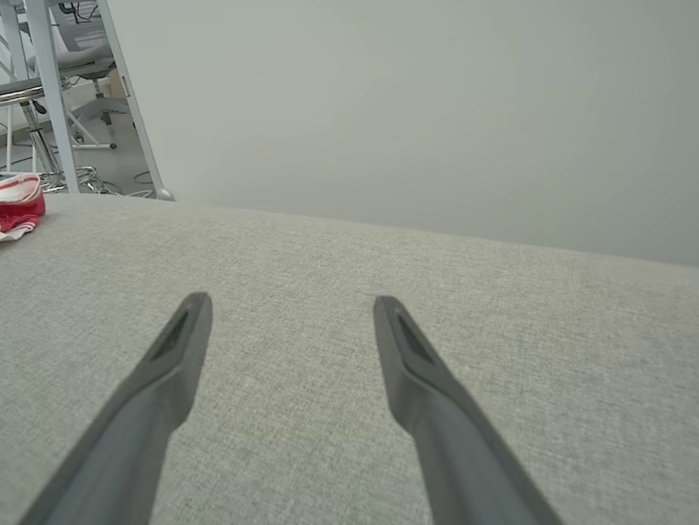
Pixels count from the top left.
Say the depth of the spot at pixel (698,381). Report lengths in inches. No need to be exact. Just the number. 7
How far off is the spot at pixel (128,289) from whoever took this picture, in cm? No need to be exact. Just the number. 25
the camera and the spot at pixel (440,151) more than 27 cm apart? Yes
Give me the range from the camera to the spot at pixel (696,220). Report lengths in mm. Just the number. 443
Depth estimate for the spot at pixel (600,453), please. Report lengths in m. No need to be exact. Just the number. 0.16
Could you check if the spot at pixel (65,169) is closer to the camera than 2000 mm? Yes
